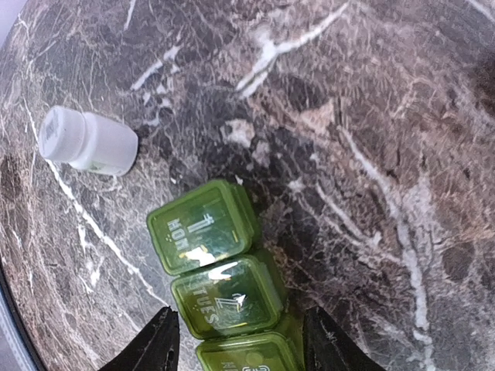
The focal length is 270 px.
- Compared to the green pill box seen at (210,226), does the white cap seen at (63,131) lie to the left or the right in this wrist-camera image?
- left
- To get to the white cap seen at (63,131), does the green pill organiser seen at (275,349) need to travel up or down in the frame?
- up
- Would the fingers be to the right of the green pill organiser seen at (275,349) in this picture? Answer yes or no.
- no
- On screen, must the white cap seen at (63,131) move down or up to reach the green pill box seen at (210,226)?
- down
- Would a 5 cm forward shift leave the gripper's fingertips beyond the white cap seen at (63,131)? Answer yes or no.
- yes
